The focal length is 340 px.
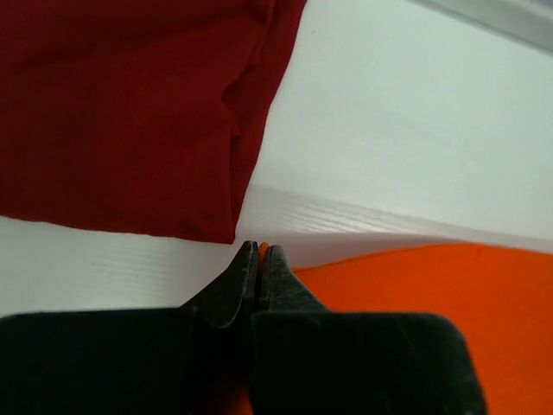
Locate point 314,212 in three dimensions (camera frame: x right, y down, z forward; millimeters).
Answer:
(26, 0, 243)

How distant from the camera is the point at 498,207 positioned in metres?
0.274

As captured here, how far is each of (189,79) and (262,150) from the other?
0.219 feet

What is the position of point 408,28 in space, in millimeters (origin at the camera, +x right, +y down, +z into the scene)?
(98, -140, 254)

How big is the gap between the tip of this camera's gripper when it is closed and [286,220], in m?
0.091

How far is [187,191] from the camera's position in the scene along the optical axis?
0.673 ft

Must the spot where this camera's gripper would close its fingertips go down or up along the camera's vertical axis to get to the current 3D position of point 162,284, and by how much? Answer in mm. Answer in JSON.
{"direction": "down", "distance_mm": 32}

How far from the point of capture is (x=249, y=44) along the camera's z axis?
0.204 meters

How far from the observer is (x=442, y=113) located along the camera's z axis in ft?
0.858

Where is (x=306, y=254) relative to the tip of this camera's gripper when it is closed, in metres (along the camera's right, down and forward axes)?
(0.025, 0.014, 0.093)

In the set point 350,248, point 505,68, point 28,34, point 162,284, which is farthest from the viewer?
point 505,68

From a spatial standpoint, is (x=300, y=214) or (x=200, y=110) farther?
(x=300, y=214)

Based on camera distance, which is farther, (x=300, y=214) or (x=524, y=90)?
(x=524, y=90)

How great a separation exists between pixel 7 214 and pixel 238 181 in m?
0.135

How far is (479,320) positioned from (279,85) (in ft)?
0.771

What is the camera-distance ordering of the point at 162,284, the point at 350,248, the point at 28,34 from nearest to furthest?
the point at 28,34 < the point at 162,284 < the point at 350,248

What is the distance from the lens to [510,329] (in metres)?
0.272

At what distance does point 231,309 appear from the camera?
0.253 feet

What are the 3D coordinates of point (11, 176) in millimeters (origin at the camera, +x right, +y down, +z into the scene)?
(-141, -19, 176)

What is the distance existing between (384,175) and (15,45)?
234 millimetres

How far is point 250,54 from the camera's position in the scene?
0.206 metres

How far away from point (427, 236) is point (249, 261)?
0.630 feet

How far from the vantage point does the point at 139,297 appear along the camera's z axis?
0.725ft

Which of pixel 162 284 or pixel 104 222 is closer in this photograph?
pixel 104 222

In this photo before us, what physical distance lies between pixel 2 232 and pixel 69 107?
0.303 feet

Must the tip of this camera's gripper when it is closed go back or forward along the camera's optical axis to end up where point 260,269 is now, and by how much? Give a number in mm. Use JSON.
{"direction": "back", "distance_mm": 39}

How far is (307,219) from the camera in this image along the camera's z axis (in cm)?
24.2
